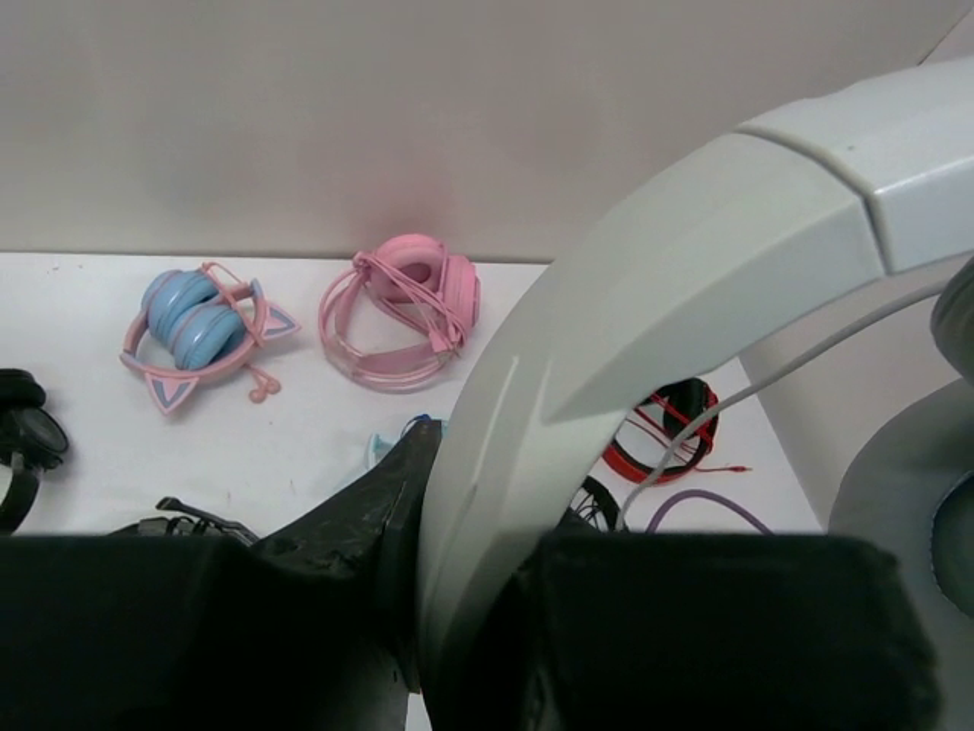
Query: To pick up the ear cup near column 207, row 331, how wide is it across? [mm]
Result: Roughly 75 mm.
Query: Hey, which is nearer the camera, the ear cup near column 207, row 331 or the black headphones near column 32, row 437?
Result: The black headphones.
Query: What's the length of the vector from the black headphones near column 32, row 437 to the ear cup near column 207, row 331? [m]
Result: Roughly 0.180 m.
